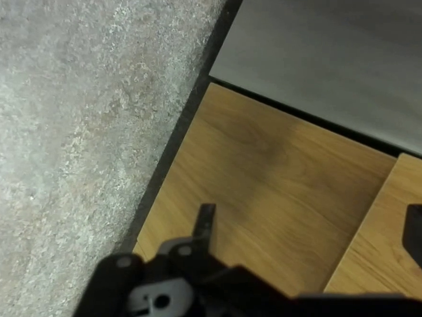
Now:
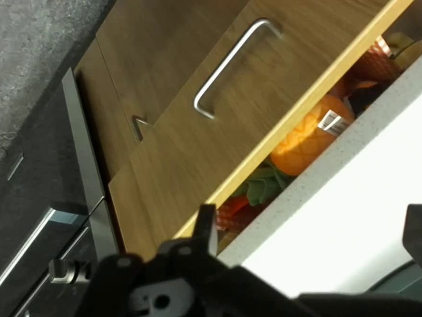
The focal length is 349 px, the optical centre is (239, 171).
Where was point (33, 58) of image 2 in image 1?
[77, 272]
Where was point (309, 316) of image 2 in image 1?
on the gripper
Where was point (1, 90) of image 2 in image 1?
[50, 310]
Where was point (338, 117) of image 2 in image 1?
out of view
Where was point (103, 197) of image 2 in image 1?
out of view
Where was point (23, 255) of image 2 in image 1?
out of view
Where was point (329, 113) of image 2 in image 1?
out of view
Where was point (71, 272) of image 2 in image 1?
out of view
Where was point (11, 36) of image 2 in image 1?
[56, 261]
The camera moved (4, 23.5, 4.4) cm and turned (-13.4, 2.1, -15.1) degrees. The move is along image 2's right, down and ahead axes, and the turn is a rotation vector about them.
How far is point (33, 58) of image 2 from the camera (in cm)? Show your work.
In image 1: (77, 272)
Lens distortion: small
With the camera's turn undone = (77, 272) rotated by (13.4, -2.1, 15.1) degrees = (55, 143)
Parallax in y = 143 - 58 = 85 px
Pixels from centre = 143 - 171 = -28 px
Depth = (focal length * move down - pixels from centre * move ahead) / parallax = (349 * 23.5 - (-28) * 4.4) / 85 = (8201.5 - (-123.2)) / 85 = 8324.7 / 85 = 97.9 cm
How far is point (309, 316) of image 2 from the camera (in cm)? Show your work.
In image 1: it moves with the camera, so can't triangulate
Depth ≈ 7.8 cm
